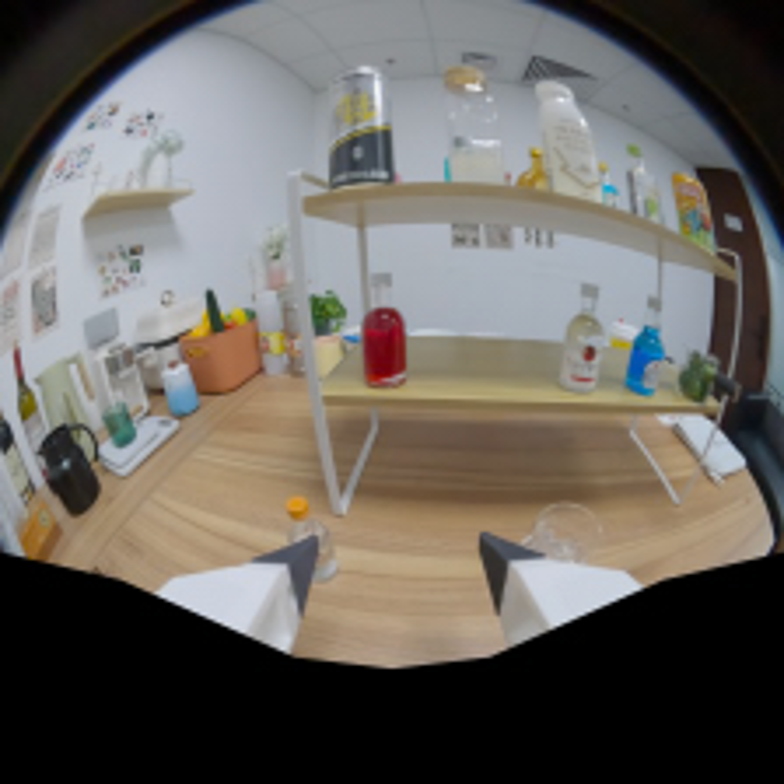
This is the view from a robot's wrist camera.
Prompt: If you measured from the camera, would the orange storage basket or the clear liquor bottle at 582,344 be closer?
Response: The clear liquor bottle, I think.

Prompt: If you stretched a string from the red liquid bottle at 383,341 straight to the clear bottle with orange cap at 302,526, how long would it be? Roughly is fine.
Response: It comes to 174mm.

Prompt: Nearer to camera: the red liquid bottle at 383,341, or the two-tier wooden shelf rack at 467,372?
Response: The red liquid bottle is closer to the camera.

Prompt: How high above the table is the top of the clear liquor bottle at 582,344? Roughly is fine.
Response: Its top is 227mm up.

